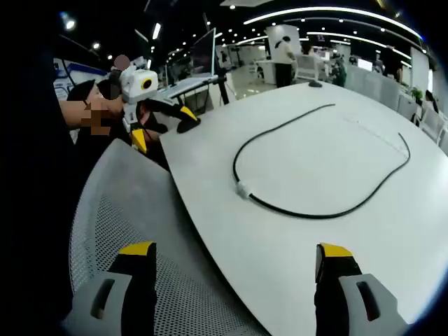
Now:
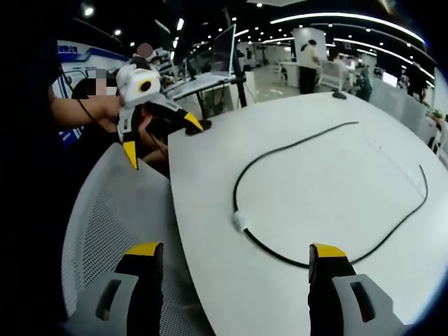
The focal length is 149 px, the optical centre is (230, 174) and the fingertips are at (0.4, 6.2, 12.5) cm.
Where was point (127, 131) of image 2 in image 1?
[133, 121]
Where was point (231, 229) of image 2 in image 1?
[236, 197]
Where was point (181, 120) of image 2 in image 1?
[178, 113]
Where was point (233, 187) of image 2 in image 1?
[232, 164]
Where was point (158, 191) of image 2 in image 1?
[161, 182]
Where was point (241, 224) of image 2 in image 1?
[246, 191]
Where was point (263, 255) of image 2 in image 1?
[271, 213]
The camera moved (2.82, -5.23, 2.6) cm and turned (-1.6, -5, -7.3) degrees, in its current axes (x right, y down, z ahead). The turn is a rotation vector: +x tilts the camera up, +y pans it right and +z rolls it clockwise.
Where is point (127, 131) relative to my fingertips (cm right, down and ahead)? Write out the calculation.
In image 1: (133, 121)
Lens distortion: too large to triangulate
Depth by eye ≈ 19.2 cm
Right of the camera ≈ -16.9 cm
Down from the camera ≈ -7.0 cm
From the fingertips = (right, down, depth) - fingertips = (-16.9, -7.0, 19.2) - (0.4, 6.2, 12.5) = (-17.3, -13.2, 6.7) cm
Between the fingers? no
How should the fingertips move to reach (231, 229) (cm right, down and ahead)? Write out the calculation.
In image 1: (236, 197)
Lens distortion: small
Without the rotation = (236, 197) rotated by (1.6, 5, 7.3) degrees = (246, 194)
Shift in y = 194 - 229 = -35 px
Pixels from centre = 194 - 174 = 20 px
Depth = (focal length · move down - pixels from centre · move ahead) / shift = (149 · (-5.23) - 20 · 2.6) / (-35) = (-779.27 - 52) / (-35) = -831.27 / (-35) = 23.8 cm
Right of the camera ≈ 0.1 cm
Down from the camera ≈ 9.4 cm
From the fingertips = (right, down, depth) - fingertips = (0.1, 9.4, 23.8) - (0.4, 6.2, 12.5) = (-0.3, 3.2, 11.3) cm
Between the fingers? no
